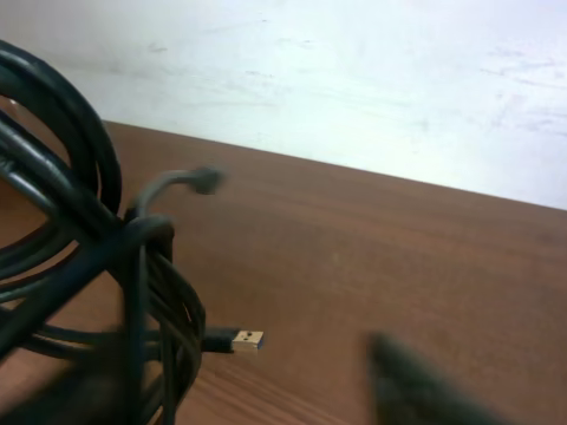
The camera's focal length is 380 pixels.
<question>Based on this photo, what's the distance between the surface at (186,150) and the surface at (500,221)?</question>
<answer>Approximately 0.526 metres.</answer>
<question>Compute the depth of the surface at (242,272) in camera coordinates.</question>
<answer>That's 0.500 metres.</answer>
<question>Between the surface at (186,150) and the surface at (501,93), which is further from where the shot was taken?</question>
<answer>The surface at (186,150) is the more distant one.</answer>
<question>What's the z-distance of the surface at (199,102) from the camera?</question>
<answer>The depth is 0.687 metres.</answer>
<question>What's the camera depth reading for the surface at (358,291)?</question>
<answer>The camera is 0.474 metres from the surface at (358,291).</answer>
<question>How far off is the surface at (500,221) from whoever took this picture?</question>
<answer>It's roughly 0.552 metres from the lens.</answer>
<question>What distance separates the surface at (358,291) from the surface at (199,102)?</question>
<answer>That's roughly 0.439 metres.</answer>
